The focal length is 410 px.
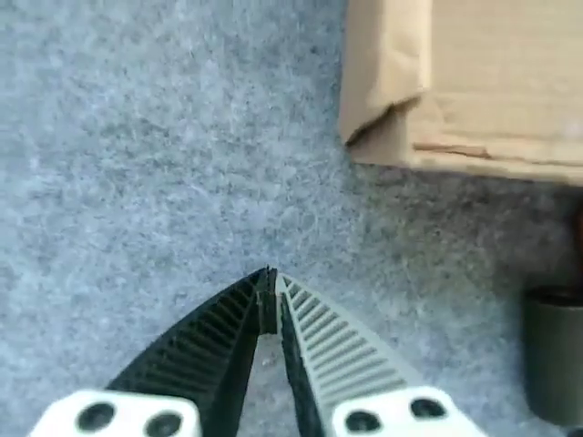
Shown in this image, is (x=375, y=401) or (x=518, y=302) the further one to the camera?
(x=518, y=302)

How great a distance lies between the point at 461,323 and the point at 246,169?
7.7cm

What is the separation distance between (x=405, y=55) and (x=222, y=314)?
0.07 metres

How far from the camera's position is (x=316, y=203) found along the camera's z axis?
0.387 feet

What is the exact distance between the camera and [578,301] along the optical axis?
4.16 inches

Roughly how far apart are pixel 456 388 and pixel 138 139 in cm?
11.8

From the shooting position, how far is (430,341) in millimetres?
121

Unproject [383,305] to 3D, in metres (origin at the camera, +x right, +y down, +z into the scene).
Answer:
(0.027, 0.026, 0.120)

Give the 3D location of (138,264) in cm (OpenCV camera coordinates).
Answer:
(-4.5, 1.4, 12.0)

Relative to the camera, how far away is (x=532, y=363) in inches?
4.44

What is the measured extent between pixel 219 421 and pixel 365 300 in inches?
2.15

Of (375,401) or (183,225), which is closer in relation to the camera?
(375,401)

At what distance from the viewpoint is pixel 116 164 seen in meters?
0.12

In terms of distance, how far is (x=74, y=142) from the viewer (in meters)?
0.12

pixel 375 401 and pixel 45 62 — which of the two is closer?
pixel 375 401

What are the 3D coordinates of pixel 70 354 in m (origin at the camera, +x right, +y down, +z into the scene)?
(-0.066, 0.041, 0.123)

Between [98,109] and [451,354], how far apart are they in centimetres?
12.4

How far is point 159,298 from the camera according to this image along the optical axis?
12.1 centimetres

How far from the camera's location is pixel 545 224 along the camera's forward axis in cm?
11.7

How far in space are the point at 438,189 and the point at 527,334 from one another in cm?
4.7

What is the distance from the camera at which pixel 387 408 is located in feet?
0.23
